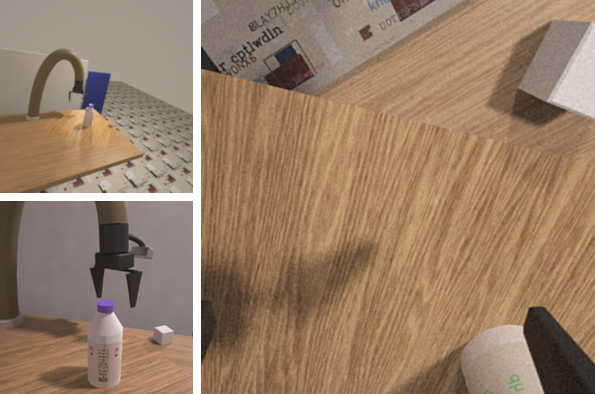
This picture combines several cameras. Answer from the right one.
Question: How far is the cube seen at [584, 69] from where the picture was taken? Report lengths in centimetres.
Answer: Roughly 15.8 centimetres from the viewpoint.

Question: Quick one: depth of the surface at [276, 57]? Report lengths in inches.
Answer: 37.2 inches, roughly.

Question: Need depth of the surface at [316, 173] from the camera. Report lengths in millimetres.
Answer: 199 millimetres from the camera.

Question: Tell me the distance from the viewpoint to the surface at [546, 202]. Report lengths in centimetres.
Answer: The camera is 22.5 centimetres from the surface at [546, 202].

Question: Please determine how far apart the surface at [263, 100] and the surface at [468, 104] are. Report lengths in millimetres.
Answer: About 103 millimetres, straight-line.

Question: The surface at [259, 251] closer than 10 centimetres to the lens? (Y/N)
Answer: N

